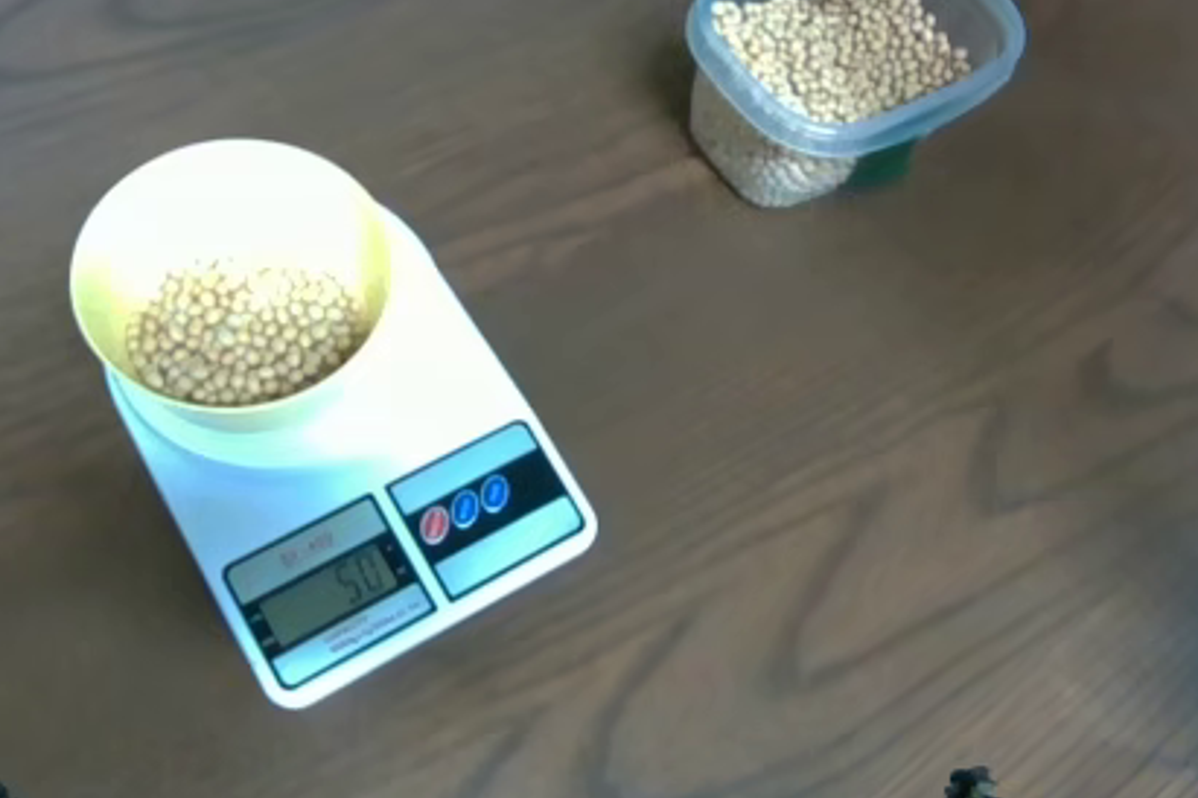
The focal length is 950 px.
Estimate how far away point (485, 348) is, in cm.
41.6
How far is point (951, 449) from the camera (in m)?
0.44
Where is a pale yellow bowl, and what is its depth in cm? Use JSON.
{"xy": [255, 205], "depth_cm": 38.3}
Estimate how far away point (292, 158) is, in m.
0.36
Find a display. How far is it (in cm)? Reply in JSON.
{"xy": [351, 581], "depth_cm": 37.3}
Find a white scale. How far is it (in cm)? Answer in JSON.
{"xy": [371, 516], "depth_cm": 38.1}
